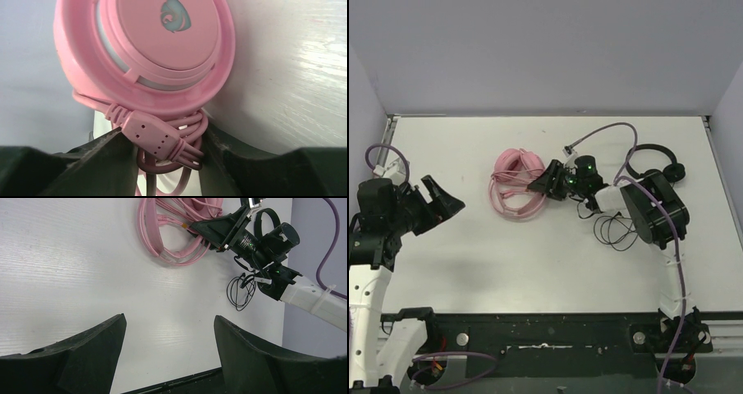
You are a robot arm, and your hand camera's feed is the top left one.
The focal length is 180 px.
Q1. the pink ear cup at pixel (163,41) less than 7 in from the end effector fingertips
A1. Yes

